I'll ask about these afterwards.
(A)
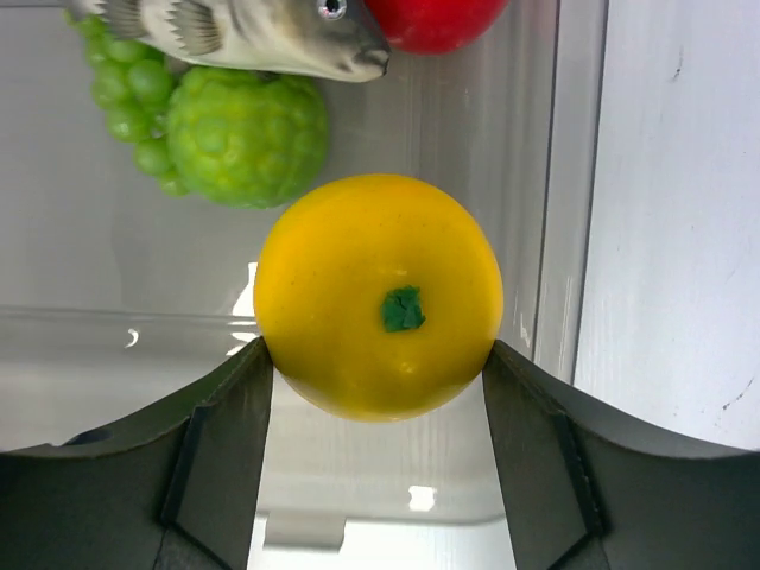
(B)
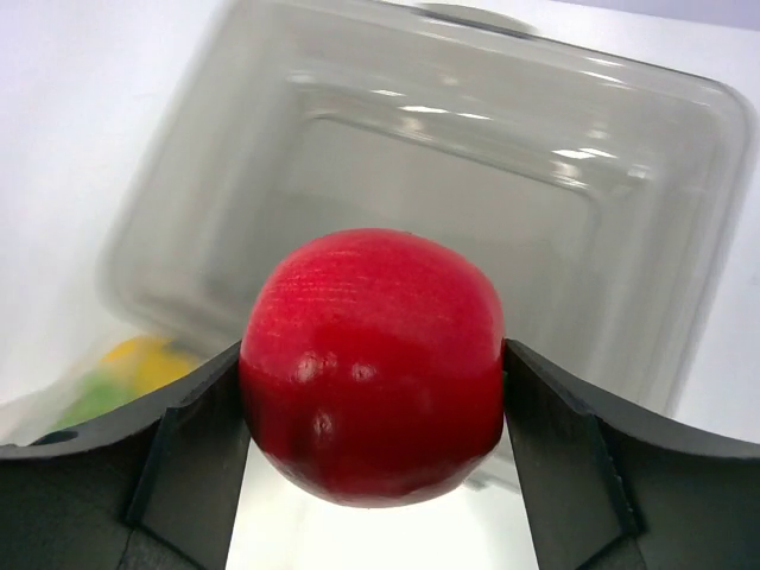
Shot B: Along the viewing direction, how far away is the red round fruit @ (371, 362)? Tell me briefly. 10.1 centimeters from the camera.
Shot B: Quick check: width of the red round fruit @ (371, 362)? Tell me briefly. The red round fruit @ (371, 362): about 6.6 centimeters.
